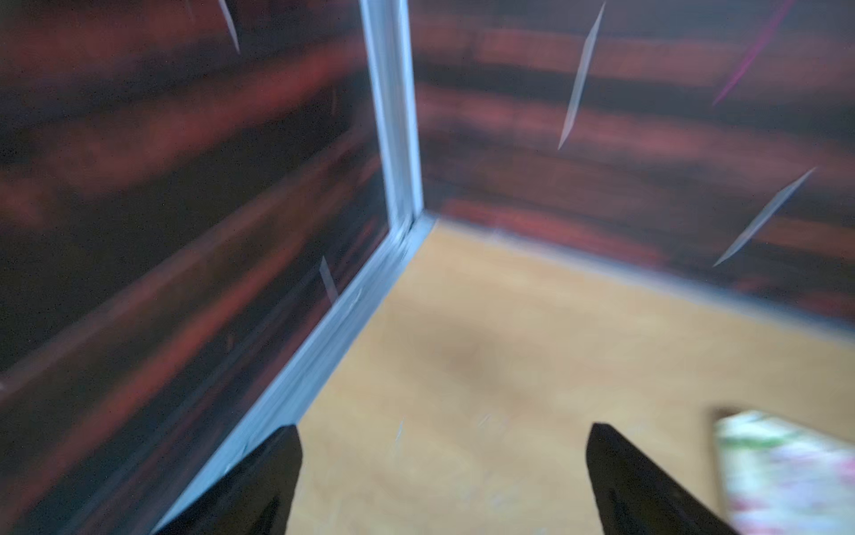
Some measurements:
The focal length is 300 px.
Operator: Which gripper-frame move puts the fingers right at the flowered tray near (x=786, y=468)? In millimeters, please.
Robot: Right: 313mm, down: 181mm and forward: 102mm.
